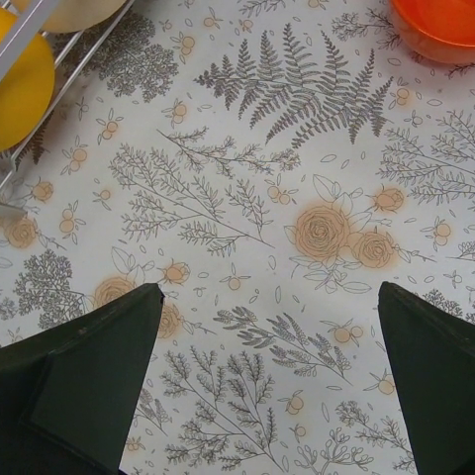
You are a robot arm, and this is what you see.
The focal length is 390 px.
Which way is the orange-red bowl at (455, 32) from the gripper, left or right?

right

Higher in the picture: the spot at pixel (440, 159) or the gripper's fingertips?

the spot at pixel (440, 159)

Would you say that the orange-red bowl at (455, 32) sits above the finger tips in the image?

yes

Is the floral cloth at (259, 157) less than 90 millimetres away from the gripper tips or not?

no

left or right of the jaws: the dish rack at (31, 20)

left

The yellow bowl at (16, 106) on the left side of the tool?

yes

